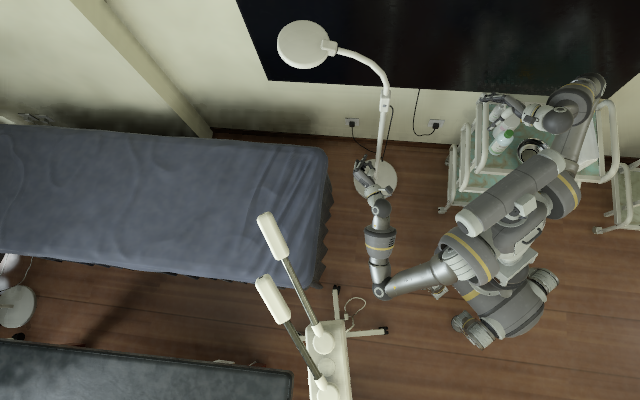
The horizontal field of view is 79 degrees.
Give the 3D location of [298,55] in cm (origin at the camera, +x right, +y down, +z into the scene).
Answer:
(-6.9, -46.4, 124.9)

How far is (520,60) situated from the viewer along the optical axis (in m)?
1.529

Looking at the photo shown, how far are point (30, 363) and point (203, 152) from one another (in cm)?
120.6

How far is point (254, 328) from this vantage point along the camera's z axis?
236.3 cm

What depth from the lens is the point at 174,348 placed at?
7.802 feet

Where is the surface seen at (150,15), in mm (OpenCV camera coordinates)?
(-710, -773, 1628)

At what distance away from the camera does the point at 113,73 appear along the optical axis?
187.3 centimetres

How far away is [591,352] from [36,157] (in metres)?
3.164

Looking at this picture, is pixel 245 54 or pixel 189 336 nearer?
pixel 245 54

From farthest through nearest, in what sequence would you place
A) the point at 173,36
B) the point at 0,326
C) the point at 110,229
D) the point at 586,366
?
the point at 0,326 > the point at 586,366 > the point at 110,229 > the point at 173,36

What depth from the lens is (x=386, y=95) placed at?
149.9cm

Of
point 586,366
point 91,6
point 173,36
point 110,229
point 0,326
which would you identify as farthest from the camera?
point 0,326

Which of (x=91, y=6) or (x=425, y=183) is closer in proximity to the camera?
(x=91, y=6)

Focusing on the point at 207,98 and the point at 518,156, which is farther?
the point at 207,98

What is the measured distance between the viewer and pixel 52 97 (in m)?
2.222

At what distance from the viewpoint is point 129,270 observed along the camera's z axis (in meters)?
2.537

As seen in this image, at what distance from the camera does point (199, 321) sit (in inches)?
94.73

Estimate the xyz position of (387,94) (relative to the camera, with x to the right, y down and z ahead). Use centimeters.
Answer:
(25.9, -40.5, 149.5)

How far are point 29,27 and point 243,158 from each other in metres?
1.008

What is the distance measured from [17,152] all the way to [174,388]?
1.481 meters

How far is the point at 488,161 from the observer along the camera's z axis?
169.4 cm

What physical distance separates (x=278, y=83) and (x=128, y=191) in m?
0.928

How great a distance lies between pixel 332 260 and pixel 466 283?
872 mm
